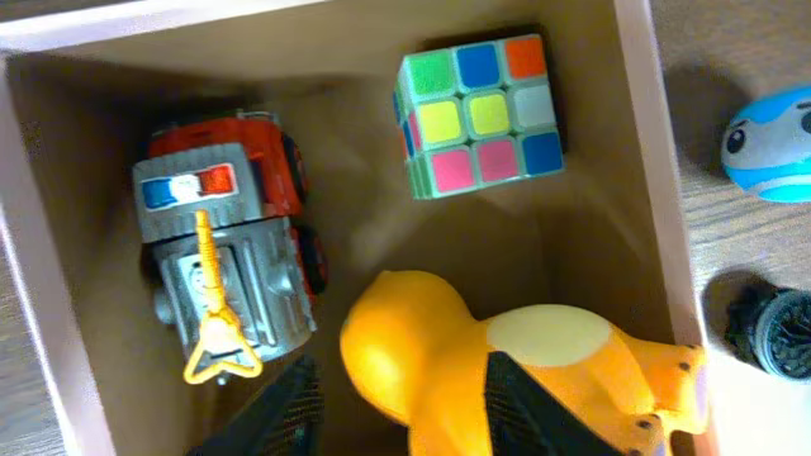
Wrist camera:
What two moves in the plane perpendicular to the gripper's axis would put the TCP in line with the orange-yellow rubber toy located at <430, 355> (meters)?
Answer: Right 0.010 meters; down 0.040 meters
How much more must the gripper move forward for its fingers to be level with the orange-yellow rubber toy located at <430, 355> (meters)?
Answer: 0.049 meters
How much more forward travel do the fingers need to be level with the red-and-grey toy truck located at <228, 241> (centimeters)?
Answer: 5.4 centimeters
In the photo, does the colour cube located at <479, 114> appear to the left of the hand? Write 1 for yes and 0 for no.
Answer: 0
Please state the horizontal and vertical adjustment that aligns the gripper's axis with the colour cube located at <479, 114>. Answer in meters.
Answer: Right 0.029 meters; up 0.041 meters
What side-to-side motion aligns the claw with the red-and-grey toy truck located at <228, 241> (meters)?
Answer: Left 0.061 meters
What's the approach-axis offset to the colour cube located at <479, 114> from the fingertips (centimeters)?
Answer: 9.5 centimeters
